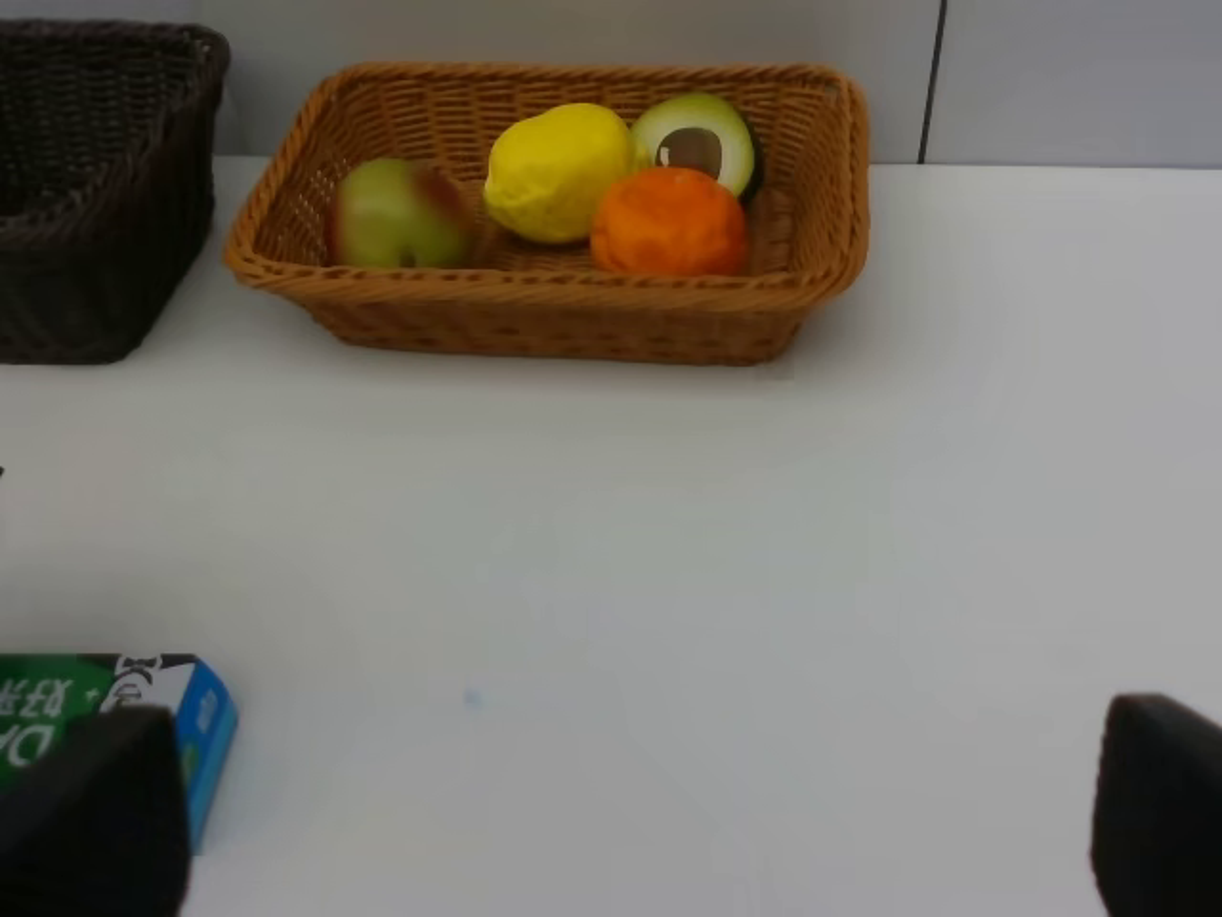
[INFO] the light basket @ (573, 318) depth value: 0.525 m
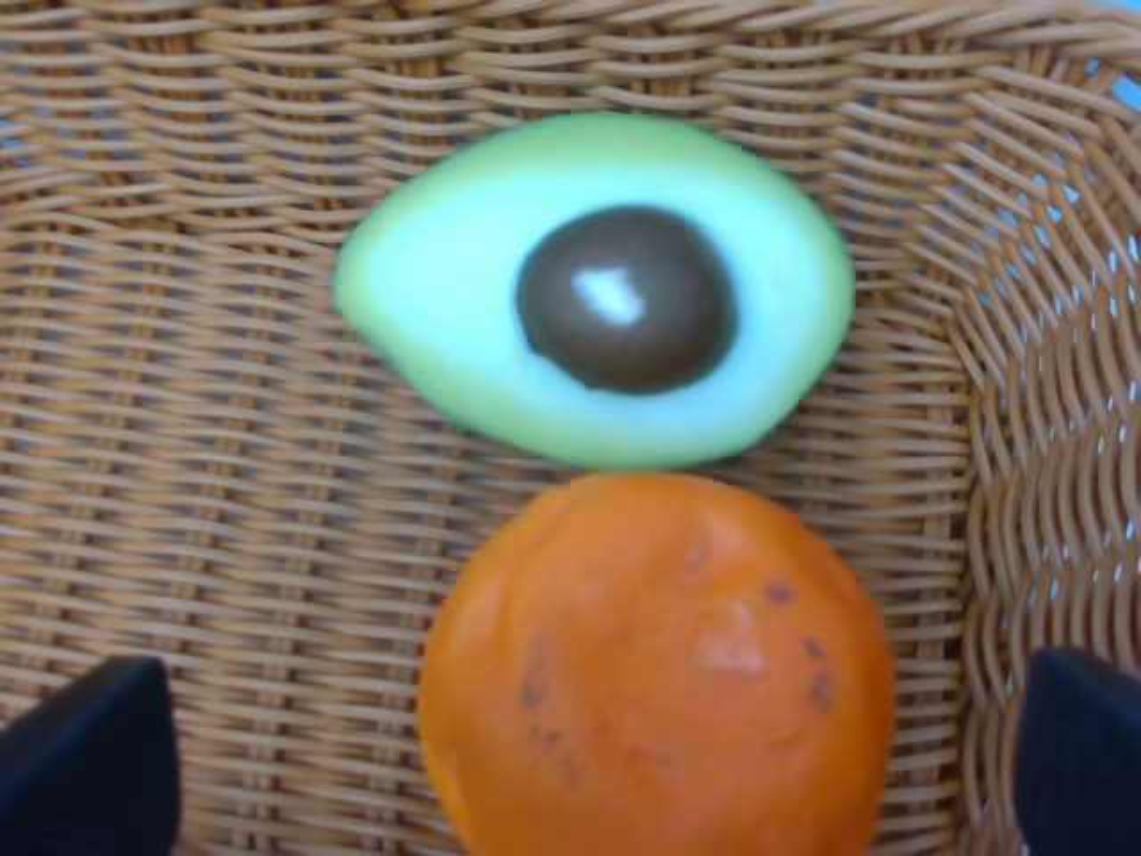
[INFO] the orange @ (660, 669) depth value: 0.152 m
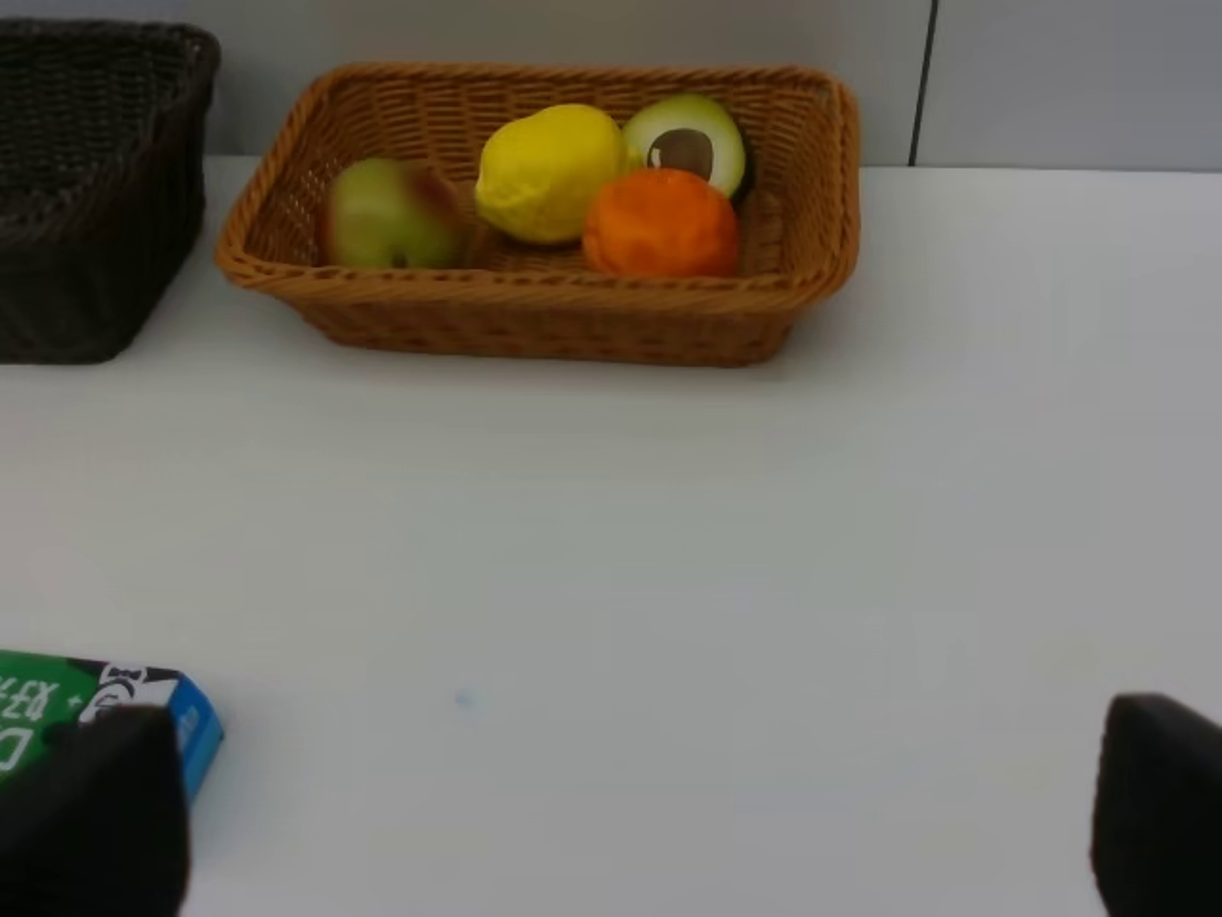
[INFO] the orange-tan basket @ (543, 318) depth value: 0.526 m
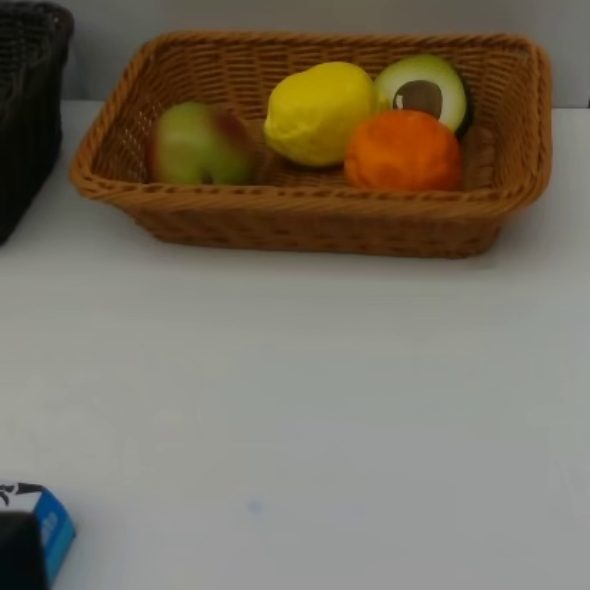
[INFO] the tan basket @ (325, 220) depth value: 0.523 m
